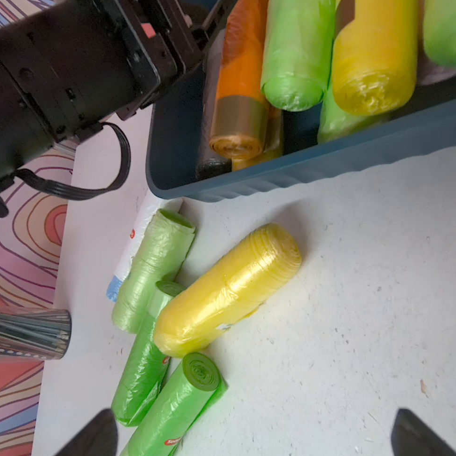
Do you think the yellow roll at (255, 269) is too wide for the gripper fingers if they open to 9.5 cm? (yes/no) No
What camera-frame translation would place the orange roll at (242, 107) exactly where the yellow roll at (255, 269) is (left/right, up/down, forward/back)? Right by 1.0 cm, down by 11.9 cm and forward by 0.4 cm
